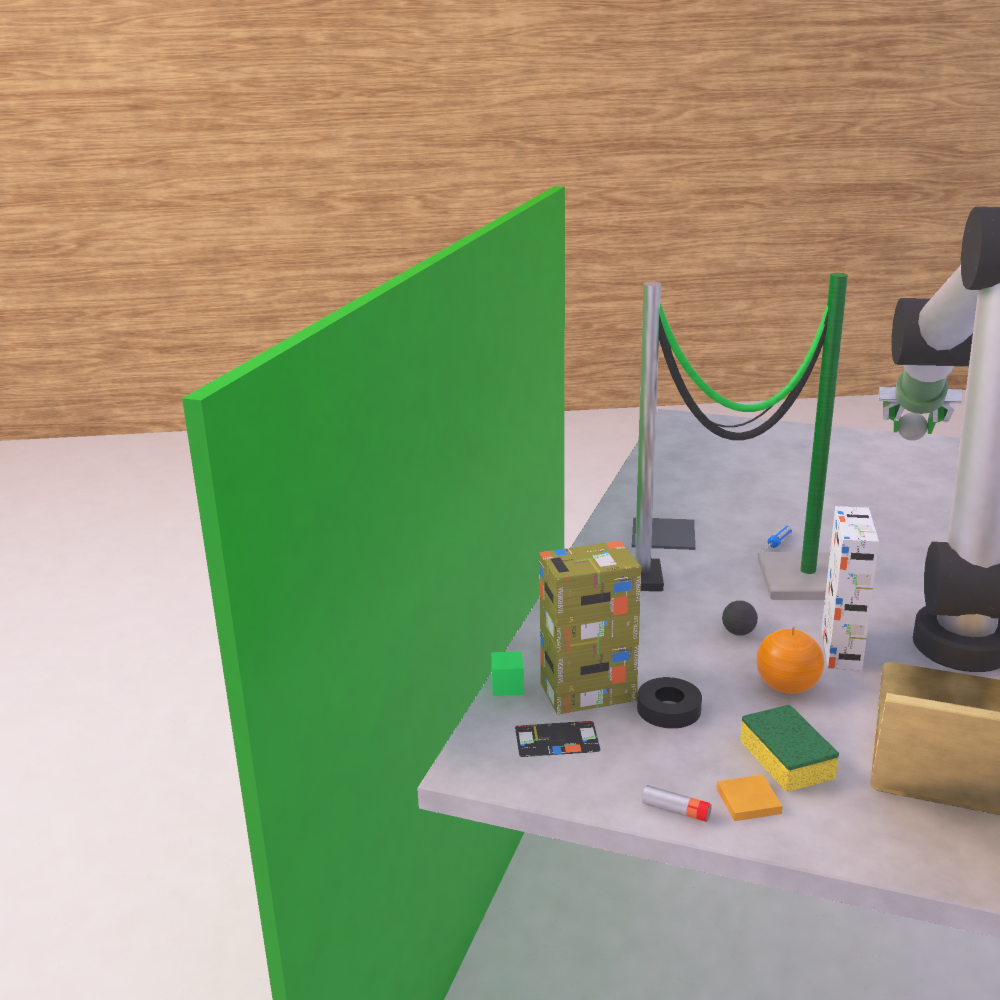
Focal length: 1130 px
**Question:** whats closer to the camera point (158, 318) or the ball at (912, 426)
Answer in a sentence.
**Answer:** Of the two, point (158, 318) and the ball at (912, 426), the one nearest the camera is the ball at (912, 426).

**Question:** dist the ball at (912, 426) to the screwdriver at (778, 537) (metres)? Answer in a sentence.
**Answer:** The ball at (912, 426) and the screwdriver at (778, 537) are 0.28 m apart.

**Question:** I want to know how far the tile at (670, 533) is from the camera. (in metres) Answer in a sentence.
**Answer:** The distance from the camera to the tile at (670, 533) comes out to 1.63 m.

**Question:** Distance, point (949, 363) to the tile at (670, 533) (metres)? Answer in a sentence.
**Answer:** distance from point (949, 363) to the tile at (670, 533) is roughly 0.44 m

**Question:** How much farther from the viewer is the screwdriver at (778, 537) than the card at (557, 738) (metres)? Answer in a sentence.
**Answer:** The screwdriver at (778, 537) is farther from the camera than the card at (557, 738) by 0.38 m.

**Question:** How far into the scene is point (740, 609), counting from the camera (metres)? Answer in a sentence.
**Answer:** Seen from the camera, point (740, 609) lies at a depth of 1.36 m.

